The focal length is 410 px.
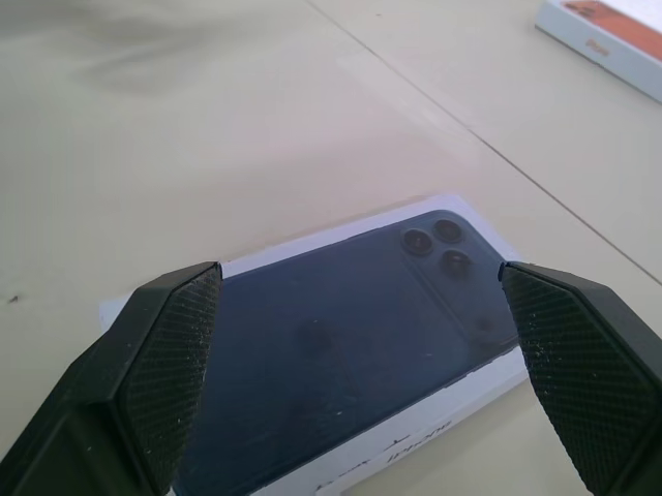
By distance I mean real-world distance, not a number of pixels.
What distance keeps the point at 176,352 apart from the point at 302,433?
0.080 meters

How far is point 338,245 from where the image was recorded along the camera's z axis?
7.80 inches

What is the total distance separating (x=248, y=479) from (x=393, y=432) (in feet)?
0.169

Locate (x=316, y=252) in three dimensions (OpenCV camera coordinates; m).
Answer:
(-0.005, 0.002, 0.194)

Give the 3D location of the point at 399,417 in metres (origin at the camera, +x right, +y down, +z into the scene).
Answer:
(0.027, 0.062, 0.146)

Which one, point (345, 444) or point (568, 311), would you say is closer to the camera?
point (568, 311)

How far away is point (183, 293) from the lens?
7.8cm

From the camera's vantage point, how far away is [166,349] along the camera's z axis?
6.9 centimetres

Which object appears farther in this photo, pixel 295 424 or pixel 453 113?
pixel 453 113

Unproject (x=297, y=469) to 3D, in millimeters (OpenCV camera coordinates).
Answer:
(-9, 72, 130)

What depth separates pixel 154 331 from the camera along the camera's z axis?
0.066 meters

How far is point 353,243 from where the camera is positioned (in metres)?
0.200

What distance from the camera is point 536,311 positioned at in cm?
8.6

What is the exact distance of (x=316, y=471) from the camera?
131 mm

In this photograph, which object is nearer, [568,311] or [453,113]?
[568,311]

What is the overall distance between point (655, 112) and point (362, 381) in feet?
1.226

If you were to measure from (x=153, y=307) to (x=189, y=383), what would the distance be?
1.8cm

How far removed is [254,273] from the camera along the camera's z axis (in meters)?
0.182

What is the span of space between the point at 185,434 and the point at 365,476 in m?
0.086

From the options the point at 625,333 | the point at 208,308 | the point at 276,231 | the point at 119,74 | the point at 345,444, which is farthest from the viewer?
the point at 119,74

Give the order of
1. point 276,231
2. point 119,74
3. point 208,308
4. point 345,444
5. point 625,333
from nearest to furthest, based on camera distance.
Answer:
point 625,333 → point 208,308 → point 345,444 → point 276,231 → point 119,74

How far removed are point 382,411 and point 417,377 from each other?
0.065ft

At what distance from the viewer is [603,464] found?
0.067m
